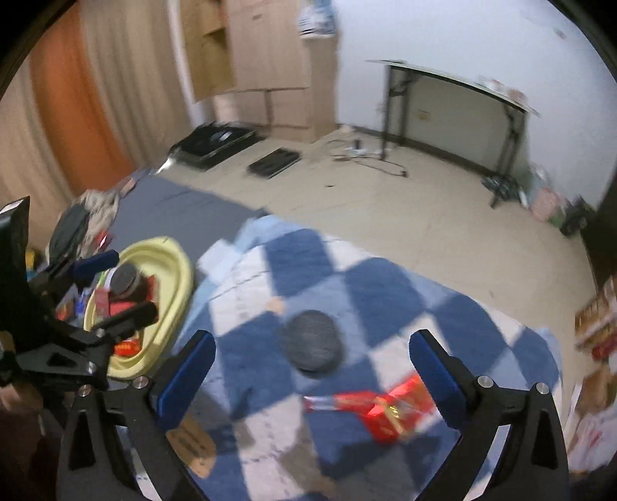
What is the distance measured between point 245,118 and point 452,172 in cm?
165.1

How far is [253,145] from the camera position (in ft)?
5.401

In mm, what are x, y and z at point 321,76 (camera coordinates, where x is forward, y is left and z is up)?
(1305, -70, 1314)

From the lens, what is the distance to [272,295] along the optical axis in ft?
1.084

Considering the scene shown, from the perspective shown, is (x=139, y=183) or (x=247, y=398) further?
(x=139, y=183)

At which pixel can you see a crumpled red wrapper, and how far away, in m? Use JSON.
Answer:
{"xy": [380, 408], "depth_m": 0.221}

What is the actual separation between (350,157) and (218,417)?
1.532m

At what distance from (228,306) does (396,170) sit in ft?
4.464

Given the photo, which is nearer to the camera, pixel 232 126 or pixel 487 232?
pixel 487 232

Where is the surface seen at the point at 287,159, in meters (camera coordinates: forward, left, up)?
(1.377, 0.154, 0.642)

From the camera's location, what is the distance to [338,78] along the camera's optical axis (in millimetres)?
1436

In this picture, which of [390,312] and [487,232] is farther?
[487,232]

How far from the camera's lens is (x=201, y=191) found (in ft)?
1.672

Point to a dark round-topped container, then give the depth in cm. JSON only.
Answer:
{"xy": [125, 283], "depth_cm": 29.1}

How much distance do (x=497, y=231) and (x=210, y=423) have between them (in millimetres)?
1435

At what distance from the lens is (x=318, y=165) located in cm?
138.6

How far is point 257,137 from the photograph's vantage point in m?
1.658

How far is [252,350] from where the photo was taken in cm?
28.7

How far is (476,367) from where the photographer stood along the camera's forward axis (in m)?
0.234
